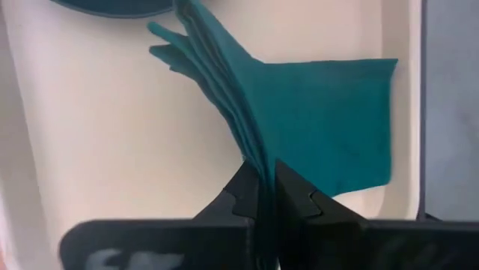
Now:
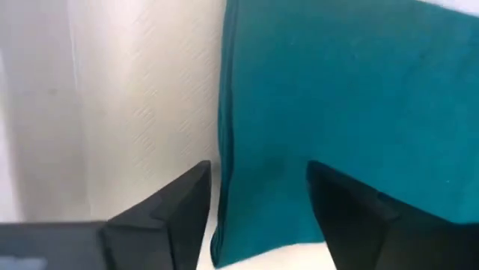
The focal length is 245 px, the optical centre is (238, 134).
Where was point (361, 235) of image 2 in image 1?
on the gripper
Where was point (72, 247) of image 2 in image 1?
on the gripper
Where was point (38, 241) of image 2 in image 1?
on the gripper
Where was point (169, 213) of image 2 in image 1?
on the gripper
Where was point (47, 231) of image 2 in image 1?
on the gripper
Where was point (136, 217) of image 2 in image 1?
on the gripper
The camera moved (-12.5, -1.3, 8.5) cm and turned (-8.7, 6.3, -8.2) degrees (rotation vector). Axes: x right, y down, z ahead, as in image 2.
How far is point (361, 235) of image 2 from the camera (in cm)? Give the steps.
In image 1: it moves with the camera, so can't triangulate
Depth ≈ 7.0 cm
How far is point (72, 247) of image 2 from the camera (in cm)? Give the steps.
In image 1: it moves with the camera, so can't triangulate
Depth ≈ 3.5 cm
